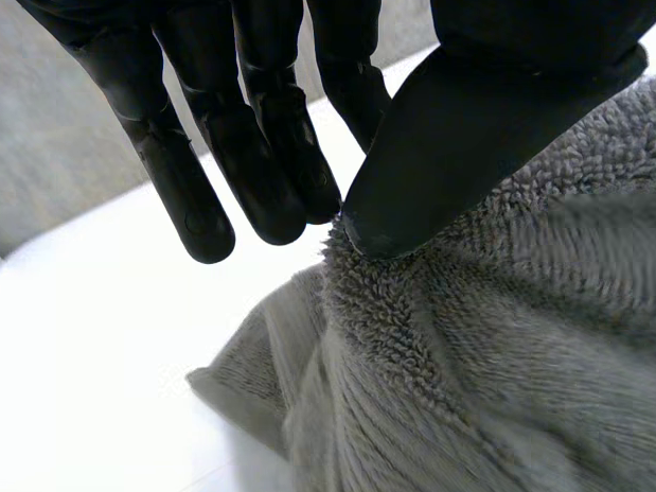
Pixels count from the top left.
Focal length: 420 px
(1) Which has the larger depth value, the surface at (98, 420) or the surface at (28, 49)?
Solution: The surface at (28, 49).
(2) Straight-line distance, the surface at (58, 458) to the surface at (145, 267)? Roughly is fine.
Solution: 20 cm.
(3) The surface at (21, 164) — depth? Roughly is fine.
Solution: 59 cm.
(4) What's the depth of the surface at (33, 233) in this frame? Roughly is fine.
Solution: 63 cm.
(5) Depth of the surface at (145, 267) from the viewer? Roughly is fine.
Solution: 43 cm.
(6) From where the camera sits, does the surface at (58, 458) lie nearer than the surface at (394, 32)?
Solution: Yes.
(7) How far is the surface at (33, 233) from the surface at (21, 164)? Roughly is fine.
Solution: 11 cm.
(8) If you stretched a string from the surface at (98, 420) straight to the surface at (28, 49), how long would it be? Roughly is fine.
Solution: 51 cm.
